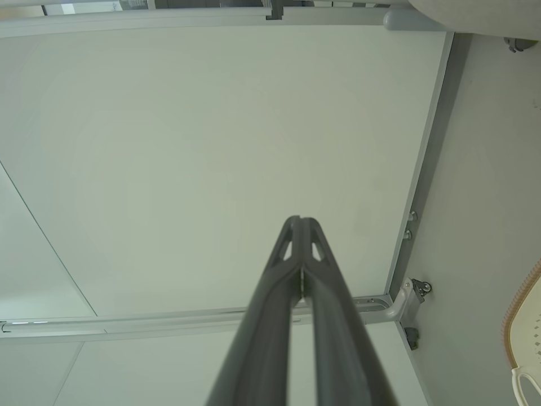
**Question:** What is the distance between the camera and the spot at (x=156, y=39)?
(A) 1012 millimeters
(B) 624 millimeters
**Answer:** B

**Question:** what depth is the spot at (x=102, y=139) at
(A) 1519 millimeters
(B) 744 millimeters
(C) 3101 millimeters
(D) 364 millimeters
**Answer:** B

**Question:** In this picture, how far from the camera is the spot at (x=113, y=97)?
(A) 212 millimeters
(B) 689 millimeters
(C) 382 millimeters
(D) 1243 millimeters
**Answer:** B

